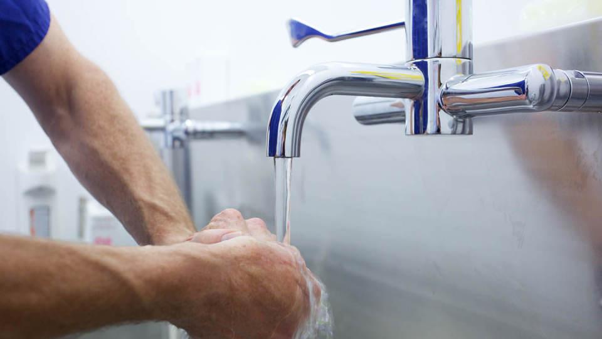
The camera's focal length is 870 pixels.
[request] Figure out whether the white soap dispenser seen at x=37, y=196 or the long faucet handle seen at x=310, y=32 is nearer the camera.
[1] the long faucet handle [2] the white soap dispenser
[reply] 1
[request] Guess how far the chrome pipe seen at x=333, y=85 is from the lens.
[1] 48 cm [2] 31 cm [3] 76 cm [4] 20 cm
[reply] 3
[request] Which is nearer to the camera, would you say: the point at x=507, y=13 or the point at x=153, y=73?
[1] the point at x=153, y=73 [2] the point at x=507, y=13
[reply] 2
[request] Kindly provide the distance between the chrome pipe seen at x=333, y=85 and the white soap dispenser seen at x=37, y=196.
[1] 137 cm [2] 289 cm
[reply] 1
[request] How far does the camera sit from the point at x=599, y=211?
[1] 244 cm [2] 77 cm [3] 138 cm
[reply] 2
